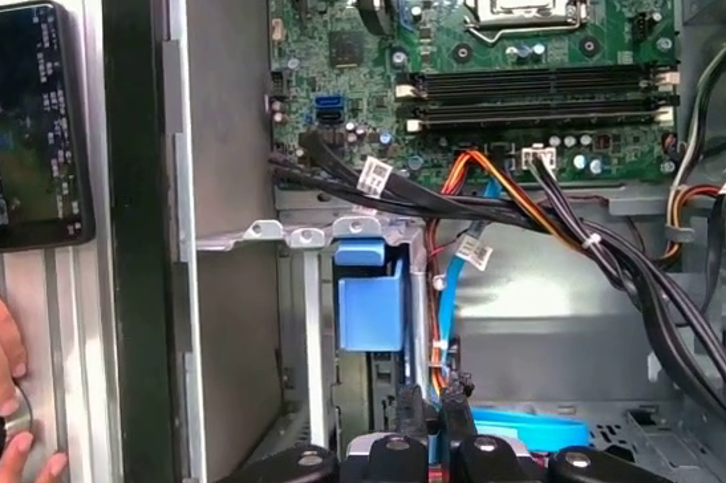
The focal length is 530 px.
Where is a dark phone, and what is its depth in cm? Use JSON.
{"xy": [35, 199], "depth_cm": 35.5}
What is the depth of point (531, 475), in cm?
10.8
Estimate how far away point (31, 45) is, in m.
0.349
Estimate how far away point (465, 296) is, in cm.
34.0
